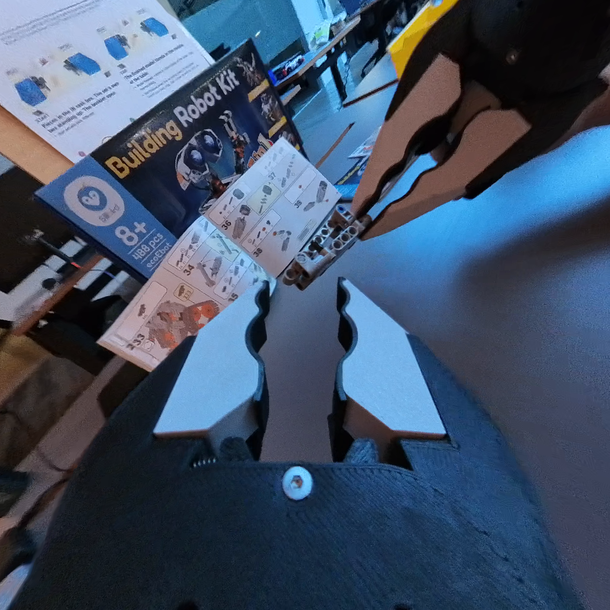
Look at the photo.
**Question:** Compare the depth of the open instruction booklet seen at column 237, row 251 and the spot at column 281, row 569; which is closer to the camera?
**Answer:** The spot at column 281, row 569

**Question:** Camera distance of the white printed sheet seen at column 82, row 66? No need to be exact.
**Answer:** Approx. 33 centimeters

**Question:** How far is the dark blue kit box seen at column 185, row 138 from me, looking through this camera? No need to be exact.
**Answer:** Approx. 30 centimeters

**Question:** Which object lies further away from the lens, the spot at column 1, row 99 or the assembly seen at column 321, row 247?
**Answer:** The spot at column 1, row 99

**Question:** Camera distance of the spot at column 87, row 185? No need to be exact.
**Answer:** Approx. 25 centimeters

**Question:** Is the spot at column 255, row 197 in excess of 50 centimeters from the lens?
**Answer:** No

